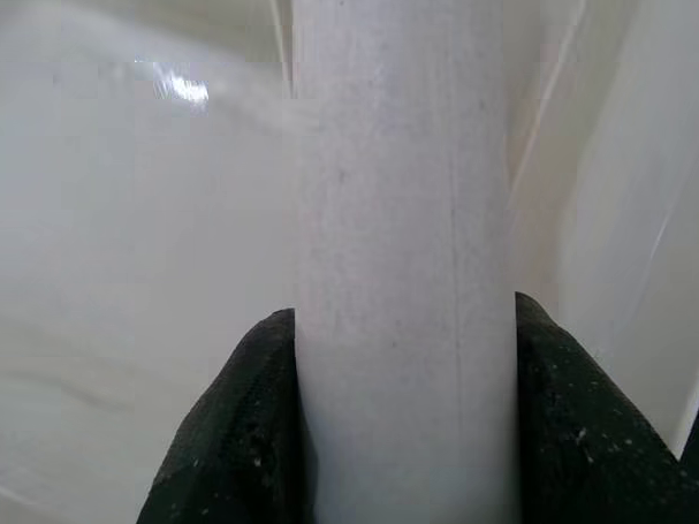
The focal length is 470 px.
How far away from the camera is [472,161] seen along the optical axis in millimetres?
65

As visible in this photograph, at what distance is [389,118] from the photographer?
6.4cm

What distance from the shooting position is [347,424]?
67 mm

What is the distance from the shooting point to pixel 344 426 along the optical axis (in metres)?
0.07

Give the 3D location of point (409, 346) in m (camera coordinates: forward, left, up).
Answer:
(0.064, -0.008, -0.012)

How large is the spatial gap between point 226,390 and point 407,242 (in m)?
0.03

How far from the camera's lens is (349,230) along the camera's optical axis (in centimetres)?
6.5

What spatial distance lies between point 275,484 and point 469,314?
0.04 m

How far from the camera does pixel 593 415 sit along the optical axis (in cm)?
6.1

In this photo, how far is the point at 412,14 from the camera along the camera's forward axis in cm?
6.4

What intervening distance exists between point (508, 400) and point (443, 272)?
2.3 centimetres

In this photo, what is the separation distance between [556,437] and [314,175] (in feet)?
0.16

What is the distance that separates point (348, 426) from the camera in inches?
2.62

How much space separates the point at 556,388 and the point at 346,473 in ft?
0.10

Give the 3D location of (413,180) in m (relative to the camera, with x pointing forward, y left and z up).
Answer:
(0.063, -0.009, 0.011)

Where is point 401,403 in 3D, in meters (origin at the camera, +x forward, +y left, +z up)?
(0.065, -0.007, -0.020)

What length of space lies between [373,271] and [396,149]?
0.67 inches

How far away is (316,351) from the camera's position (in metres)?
0.07
